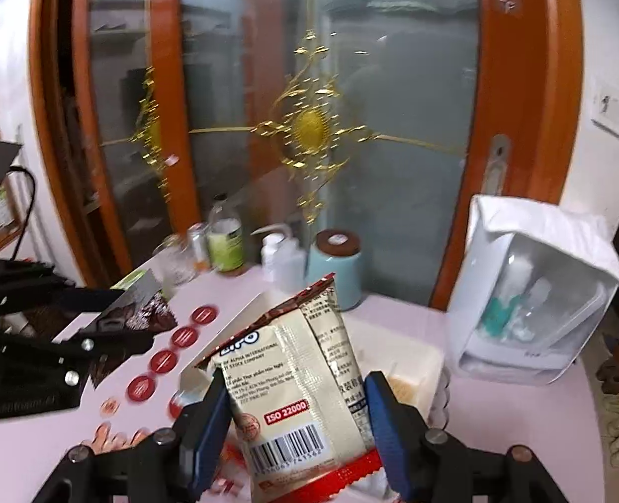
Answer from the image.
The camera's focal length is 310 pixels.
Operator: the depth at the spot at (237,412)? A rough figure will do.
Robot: 9 cm
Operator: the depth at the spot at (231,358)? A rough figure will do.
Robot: 10 cm
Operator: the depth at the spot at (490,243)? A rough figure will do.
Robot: 35 cm
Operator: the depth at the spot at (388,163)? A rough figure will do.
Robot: 53 cm
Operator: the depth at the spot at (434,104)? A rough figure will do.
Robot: 45 cm
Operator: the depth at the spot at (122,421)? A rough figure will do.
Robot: 35 cm
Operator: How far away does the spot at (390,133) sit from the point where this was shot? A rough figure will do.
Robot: 51 cm
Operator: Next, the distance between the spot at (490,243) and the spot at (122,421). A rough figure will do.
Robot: 60 cm
